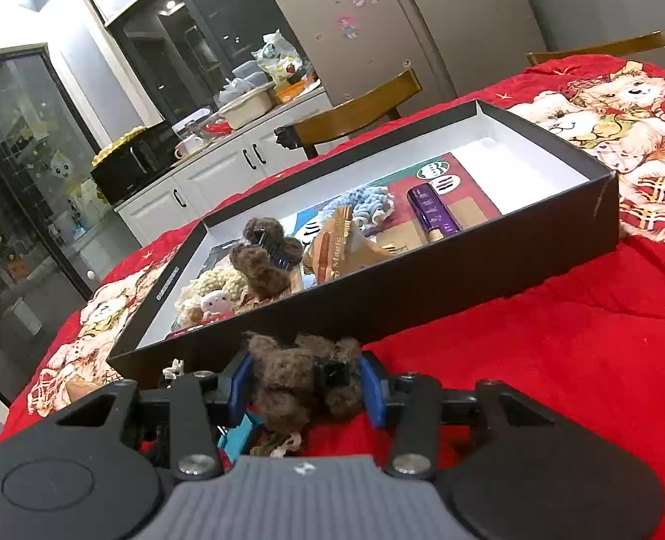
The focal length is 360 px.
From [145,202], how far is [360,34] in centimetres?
146.0

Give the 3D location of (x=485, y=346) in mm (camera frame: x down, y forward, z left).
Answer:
(34, 151, -68)

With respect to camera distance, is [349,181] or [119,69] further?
[119,69]

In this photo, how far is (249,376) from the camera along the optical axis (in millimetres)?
120

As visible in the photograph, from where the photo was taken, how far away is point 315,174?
36.1 centimetres

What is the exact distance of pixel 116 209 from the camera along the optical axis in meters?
1.894

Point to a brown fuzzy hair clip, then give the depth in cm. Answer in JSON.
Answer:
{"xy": [305, 383], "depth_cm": 12.8}

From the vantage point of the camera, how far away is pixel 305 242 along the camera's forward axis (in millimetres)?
306

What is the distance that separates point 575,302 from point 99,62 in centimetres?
266.0

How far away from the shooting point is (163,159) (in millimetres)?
1814

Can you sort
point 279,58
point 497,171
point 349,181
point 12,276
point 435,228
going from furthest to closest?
point 279,58 → point 12,276 → point 349,181 → point 497,171 → point 435,228

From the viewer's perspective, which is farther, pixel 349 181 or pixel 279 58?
pixel 279 58

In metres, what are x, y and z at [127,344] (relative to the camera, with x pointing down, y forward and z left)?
(0.056, 0.242, 0.153)

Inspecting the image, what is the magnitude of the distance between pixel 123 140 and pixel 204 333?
202.2cm

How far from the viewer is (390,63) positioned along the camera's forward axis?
1.187m

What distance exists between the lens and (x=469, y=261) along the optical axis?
15.7 centimetres

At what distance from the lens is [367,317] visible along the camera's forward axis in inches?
7.00

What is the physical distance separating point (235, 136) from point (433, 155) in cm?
158.5
